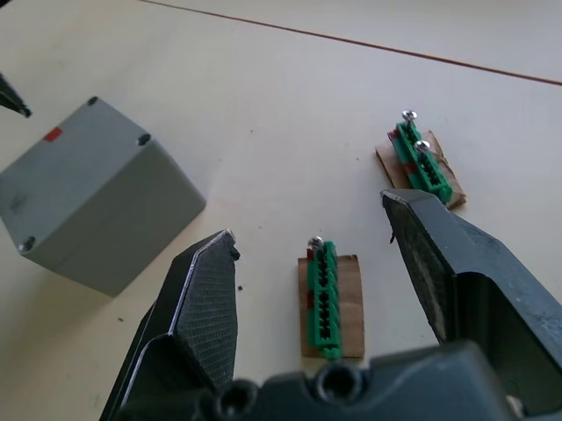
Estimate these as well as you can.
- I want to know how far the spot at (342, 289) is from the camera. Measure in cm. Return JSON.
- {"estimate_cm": 15.0}
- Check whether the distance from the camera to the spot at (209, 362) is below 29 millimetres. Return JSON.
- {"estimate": false}
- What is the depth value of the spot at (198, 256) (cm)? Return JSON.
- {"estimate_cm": 8.4}
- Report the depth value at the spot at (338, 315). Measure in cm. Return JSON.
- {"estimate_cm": 14.1}
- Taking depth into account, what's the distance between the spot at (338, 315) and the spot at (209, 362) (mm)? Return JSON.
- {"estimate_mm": 81}
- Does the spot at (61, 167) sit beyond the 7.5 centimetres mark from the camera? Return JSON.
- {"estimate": true}
